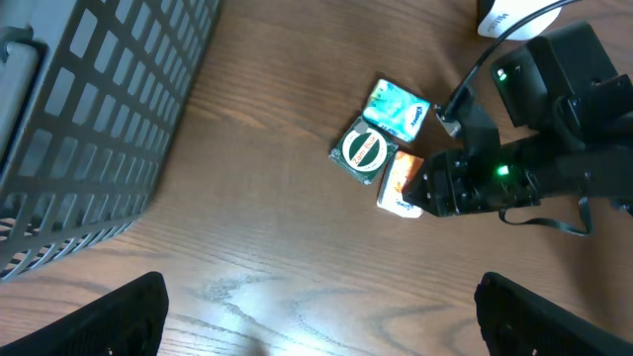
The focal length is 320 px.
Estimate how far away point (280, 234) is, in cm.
41.0
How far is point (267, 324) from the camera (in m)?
0.400
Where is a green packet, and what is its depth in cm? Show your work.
Position in the image: (363, 151)
Edge pixels: (344, 136), (383, 166)
Size in the image = √((383 − 344)² + (166 − 136)²) = 49 px
Physical size ≈ 6.2 cm
Distance = focal length × physical size ÷ size in the image = 320 × 6.2 ÷ 49 = 40.5 cm
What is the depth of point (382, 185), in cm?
41.2
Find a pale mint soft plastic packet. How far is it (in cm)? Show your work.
Position in the image: (397, 110)
Edge pixels: (370, 98), (420, 123)
Size in the image = √((420 − 370)² + (123 − 98)²) = 56 px
Physical size ≈ 7.0 cm
Distance = focal length × physical size ÷ size in the image = 320 × 7.0 ÷ 56 = 40.0 cm
